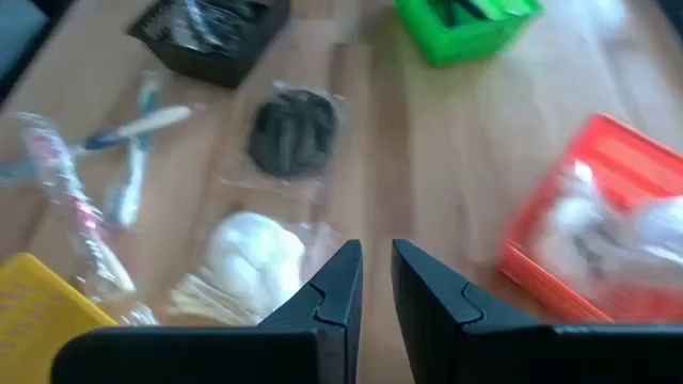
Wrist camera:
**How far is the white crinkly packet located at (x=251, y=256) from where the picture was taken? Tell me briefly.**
0.243 metres from the camera.

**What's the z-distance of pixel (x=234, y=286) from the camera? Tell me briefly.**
The depth is 0.233 metres.

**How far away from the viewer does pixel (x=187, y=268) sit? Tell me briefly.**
Depth: 0.262 metres.

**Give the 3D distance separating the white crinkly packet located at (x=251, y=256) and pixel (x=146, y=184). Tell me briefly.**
Around 0.130 metres, point to point.

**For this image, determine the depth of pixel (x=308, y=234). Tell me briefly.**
About 0.276 metres.

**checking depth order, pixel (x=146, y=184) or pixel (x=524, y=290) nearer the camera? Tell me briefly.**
Pixel (x=524, y=290) is closer to the camera.

